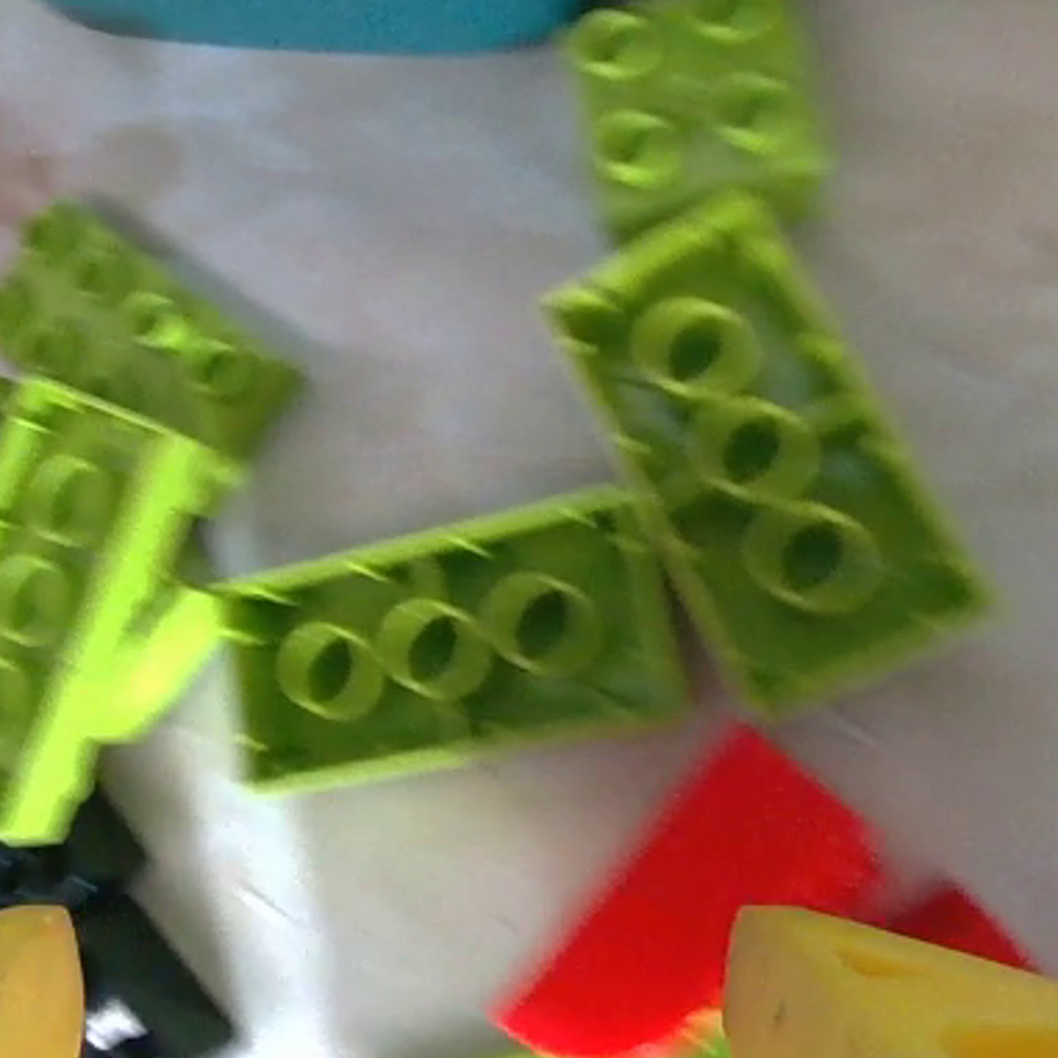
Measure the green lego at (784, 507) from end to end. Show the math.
Physical size ~ 6.5 cm
Edge pixels: (633, 245), (879, 671)
Size in the image = sqrt((879 - 633)**2 + (671 - 245)**2) = 492 px
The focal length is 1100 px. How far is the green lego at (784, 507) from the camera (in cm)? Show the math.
Distance from the camera = focal length * physical size / size in the image = 1100 * 6.5 / 492 = 14.5 cm
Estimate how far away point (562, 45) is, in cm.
18.3
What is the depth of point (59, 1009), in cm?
8.8
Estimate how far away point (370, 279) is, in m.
0.190
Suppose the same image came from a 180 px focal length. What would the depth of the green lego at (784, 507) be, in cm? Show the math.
Distance from the camera = focal length * physical size / size in the image = 180 * 6.5 / 492 = 2.4 cm
